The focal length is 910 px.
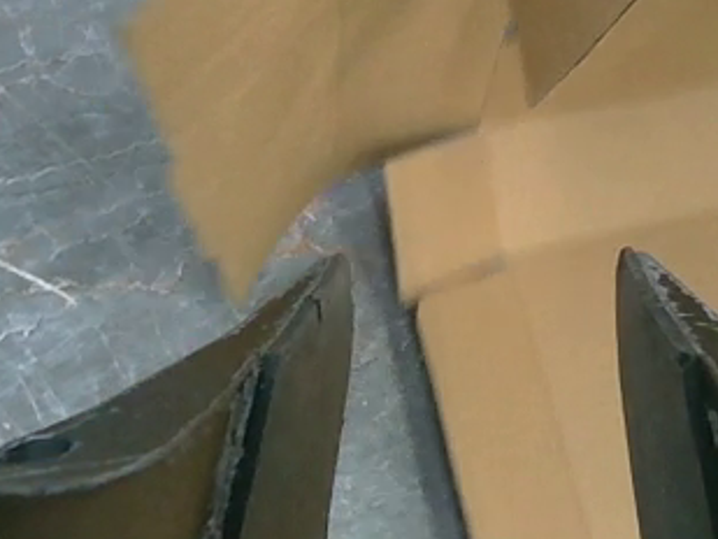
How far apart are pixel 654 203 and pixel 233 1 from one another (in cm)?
23.3

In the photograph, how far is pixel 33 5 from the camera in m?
0.34

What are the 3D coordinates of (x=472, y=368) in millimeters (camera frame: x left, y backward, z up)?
(-43, -341, -36)

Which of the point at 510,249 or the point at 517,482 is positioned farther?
the point at 510,249

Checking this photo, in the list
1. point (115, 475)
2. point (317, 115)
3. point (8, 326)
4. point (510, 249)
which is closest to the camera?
point (115, 475)

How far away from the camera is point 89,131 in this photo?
33.8cm

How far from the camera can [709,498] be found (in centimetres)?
8.4

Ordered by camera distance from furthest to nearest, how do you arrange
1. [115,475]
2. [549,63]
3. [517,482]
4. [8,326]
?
[517,482] > [8,326] > [549,63] > [115,475]

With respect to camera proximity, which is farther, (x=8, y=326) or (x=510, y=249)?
(x=510, y=249)

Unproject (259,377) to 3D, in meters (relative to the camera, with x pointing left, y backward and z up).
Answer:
(0.010, -0.100, -0.011)

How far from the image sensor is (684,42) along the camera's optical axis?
1.017 ft

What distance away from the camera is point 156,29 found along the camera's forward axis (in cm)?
19.7

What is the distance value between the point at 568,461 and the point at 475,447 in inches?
1.56

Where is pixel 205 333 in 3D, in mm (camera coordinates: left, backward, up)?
(52, -330, -21)

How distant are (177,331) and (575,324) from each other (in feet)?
0.50

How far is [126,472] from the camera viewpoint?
71 millimetres

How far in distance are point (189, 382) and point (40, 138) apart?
10.09 inches

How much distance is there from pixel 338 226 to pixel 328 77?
9.9 centimetres

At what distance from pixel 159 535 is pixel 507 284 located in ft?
0.98

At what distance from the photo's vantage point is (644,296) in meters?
0.12

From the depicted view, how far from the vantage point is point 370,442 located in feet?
1.10

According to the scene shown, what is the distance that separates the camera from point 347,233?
357mm
